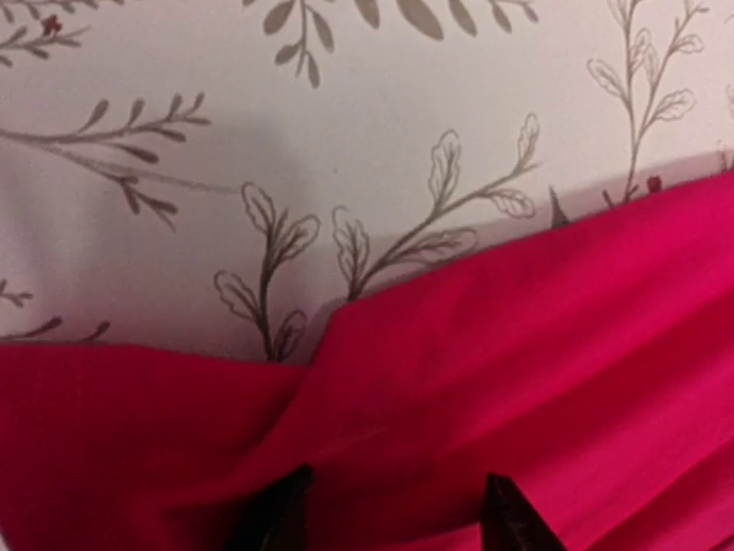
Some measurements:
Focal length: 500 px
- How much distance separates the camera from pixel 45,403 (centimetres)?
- 7.9 centimetres
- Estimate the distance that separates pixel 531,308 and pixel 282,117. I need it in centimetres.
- 6.1 centimetres
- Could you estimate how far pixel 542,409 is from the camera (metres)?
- 0.104 metres
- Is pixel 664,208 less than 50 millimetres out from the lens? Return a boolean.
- false
